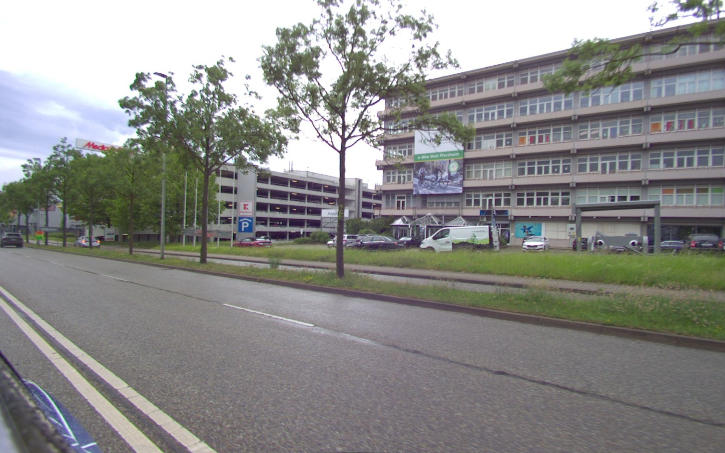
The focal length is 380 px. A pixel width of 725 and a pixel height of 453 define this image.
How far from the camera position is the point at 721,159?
4177 centimetres

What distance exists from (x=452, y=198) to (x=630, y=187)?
22.6m

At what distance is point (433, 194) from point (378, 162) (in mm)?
12261

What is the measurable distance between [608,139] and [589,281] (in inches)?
1674

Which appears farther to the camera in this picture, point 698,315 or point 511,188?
point 511,188

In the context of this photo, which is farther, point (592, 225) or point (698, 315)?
point (592, 225)

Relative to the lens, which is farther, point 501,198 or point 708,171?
point 501,198

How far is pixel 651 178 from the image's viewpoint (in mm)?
44229

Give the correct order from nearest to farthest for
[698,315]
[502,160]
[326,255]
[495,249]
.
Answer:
[698,315] → [495,249] → [326,255] → [502,160]

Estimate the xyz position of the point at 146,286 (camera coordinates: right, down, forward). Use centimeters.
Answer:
(-650, 184, 1166)

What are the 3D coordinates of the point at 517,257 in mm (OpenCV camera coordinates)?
(7937, 1556, 18588)

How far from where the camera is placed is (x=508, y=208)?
179 ft

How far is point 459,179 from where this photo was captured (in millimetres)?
57301

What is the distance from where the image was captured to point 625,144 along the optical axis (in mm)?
45750

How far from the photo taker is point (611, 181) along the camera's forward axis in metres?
46.4

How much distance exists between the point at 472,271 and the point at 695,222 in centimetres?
4218

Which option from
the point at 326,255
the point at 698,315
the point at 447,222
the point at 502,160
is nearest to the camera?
the point at 698,315

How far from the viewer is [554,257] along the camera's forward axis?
57.7 feet

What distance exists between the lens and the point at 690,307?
259 inches

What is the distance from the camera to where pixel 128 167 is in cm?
2354

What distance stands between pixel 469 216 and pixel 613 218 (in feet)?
58.5

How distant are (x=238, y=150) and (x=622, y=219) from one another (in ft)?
158

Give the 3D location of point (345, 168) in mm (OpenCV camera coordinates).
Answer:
(-374, -1770, 12151)
